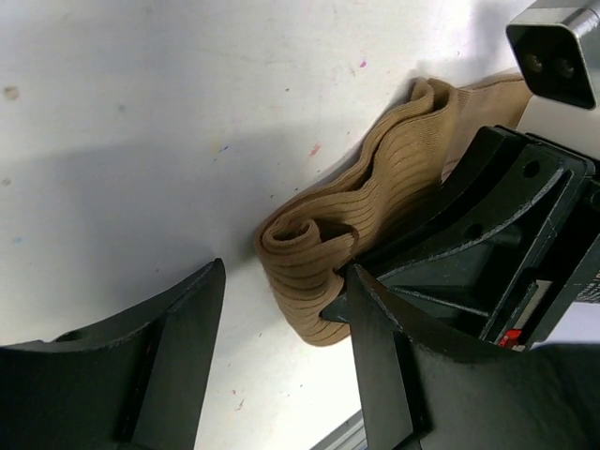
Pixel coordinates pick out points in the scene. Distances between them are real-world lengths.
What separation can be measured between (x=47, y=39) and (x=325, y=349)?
0.21 meters

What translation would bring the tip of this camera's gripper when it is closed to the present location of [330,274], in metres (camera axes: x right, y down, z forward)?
(0.020, 0.004, 0.019)

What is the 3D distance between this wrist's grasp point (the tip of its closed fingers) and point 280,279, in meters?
0.01

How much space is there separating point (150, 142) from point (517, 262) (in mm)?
154

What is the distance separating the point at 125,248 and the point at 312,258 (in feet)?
0.24

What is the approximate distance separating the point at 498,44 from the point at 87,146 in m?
0.23

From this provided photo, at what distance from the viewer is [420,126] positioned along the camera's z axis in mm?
179

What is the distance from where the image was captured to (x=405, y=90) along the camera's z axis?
0.18 metres

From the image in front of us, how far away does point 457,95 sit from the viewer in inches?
7.06

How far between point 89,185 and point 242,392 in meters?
0.14

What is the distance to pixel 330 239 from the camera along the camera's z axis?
16.4 cm

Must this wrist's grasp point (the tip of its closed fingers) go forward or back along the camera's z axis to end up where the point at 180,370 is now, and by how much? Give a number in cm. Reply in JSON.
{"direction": "back", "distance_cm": 5.1}

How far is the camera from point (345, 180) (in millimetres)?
169

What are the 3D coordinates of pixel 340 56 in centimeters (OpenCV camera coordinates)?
(1.7, -6.8, 14.6)

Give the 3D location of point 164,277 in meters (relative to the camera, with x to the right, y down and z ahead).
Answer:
(-0.051, 0.019, 0.138)

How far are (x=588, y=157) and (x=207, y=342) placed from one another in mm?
172

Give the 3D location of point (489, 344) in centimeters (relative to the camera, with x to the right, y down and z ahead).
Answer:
(3.7, 2.3, 7.1)

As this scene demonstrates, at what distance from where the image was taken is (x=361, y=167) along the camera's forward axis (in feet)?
0.56

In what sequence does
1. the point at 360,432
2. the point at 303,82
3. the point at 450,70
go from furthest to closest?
the point at 360,432
the point at 450,70
the point at 303,82

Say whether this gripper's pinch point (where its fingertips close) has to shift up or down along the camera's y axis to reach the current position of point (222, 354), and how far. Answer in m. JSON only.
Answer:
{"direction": "down", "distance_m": 0.044}

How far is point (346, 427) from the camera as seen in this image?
0.32 metres

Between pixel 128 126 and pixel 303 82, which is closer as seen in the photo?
pixel 128 126

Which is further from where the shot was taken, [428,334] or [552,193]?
[552,193]

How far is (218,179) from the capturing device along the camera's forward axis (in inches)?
5.30

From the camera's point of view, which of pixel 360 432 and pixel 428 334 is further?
pixel 360 432

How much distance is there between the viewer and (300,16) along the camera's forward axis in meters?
0.13

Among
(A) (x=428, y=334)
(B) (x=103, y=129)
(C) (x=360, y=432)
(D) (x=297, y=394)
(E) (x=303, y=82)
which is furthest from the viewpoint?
(C) (x=360, y=432)
